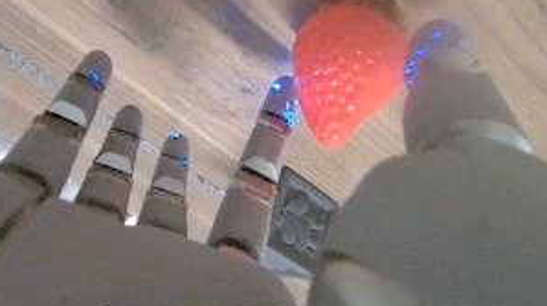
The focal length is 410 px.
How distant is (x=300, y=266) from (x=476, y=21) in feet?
0.59

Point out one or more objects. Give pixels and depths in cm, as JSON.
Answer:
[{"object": "red ball", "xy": [347, 72], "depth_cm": 13.9}]

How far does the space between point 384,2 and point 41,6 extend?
183 mm

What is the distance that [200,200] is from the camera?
407 mm

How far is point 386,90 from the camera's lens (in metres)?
0.14

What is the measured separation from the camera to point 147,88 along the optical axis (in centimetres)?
25.5

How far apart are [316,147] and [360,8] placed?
0.380 feet

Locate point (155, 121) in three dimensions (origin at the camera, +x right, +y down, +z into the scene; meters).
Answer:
(-0.088, -0.021, 0.291)

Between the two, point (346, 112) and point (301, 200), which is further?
point (301, 200)

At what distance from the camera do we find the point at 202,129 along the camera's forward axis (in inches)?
10.93

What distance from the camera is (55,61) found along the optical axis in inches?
10.29

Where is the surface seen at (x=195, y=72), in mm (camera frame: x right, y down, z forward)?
(-44, -42, 223)

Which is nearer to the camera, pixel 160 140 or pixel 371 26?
pixel 371 26

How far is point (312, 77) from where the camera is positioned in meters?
0.14

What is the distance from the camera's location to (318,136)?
0.485 feet

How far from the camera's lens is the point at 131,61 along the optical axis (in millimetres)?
233

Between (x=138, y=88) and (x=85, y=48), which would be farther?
(x=138, y=88)

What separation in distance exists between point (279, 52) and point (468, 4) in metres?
0.07
